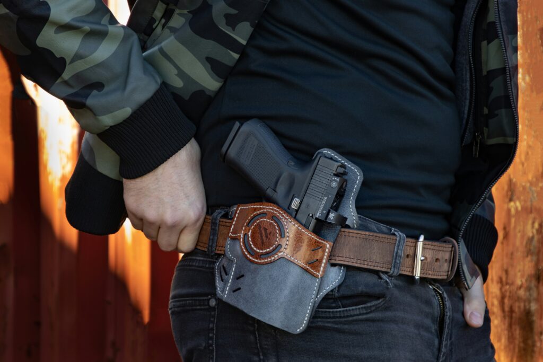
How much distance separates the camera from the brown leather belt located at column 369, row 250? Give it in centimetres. 90.9
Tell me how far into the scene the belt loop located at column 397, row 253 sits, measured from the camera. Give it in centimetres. 91.9
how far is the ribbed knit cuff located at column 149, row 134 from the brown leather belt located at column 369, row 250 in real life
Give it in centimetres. 28.7
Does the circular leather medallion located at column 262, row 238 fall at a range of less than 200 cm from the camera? yes
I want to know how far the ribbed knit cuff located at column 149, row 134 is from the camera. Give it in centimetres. 93.3
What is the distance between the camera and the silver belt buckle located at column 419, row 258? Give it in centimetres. 93.8
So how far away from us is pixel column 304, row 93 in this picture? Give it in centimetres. 93.0
